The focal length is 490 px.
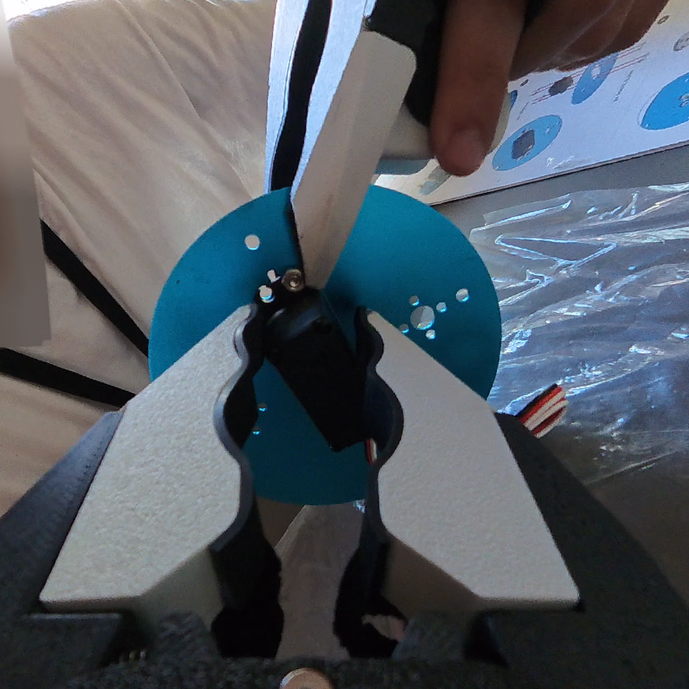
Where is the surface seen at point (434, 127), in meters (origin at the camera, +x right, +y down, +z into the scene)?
(0.024, -0.058, 0.136)

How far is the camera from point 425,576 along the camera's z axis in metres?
0.066

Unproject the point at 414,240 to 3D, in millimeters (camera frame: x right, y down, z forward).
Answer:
(21, -32, 154)

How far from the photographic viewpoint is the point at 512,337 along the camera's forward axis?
0.204 m

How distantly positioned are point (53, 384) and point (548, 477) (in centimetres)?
32.1

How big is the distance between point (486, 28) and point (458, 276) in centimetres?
6.5

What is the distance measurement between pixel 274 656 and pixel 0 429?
225mm

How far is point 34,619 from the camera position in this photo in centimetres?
5.7

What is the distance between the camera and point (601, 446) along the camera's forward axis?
152 mm

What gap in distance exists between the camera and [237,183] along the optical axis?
0.407 meters

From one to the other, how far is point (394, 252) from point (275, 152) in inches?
1.86

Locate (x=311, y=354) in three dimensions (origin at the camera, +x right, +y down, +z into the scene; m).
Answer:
(-0.009, 0.003, 0.133)

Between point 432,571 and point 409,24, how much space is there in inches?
4.47

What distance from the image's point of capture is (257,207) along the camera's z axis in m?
0.145

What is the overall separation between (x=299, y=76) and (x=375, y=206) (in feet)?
0.148

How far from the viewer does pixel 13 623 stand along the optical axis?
0.056m

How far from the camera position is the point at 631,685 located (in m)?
0.055

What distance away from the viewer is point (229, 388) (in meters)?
0.098
